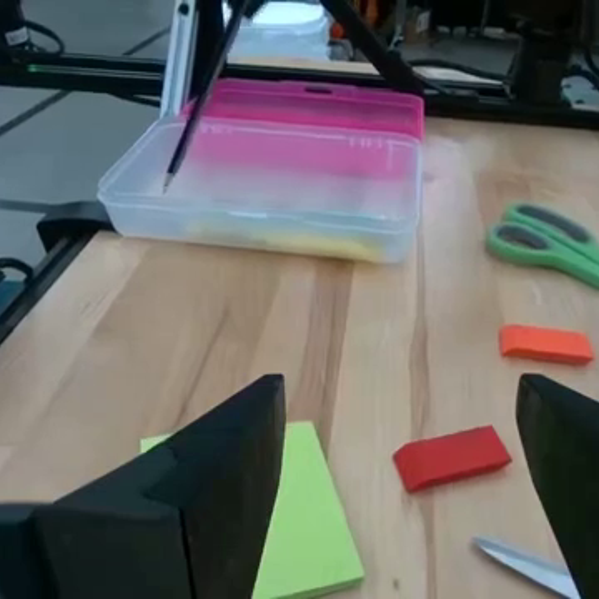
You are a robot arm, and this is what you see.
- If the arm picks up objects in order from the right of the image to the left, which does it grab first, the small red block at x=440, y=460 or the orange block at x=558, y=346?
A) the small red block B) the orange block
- B
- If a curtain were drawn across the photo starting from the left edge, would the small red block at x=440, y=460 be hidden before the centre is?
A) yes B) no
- B
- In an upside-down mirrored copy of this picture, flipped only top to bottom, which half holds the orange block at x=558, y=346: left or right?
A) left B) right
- B
